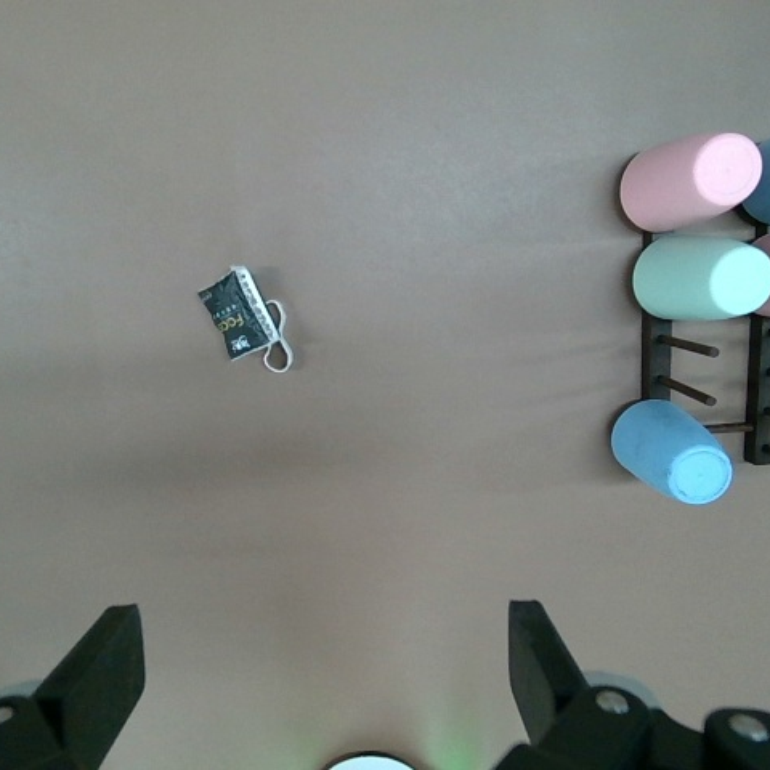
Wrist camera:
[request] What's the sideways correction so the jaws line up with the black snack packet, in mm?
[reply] left by 105mm
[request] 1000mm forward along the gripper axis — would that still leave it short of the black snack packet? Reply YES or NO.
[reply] NO
